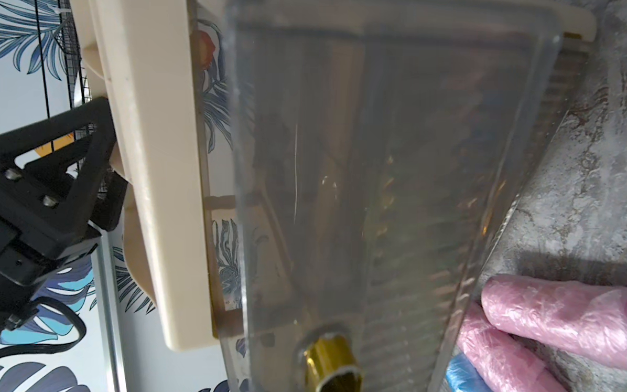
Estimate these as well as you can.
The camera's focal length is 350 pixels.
Could you figure out which of pixel (606,293) and pixel (565,260) is farther away?
pixel (565,260)
i need the depth for pixel (507,390)
242 mm
From where this photo was taken, how far away is pixel (4,123)?
652 mm
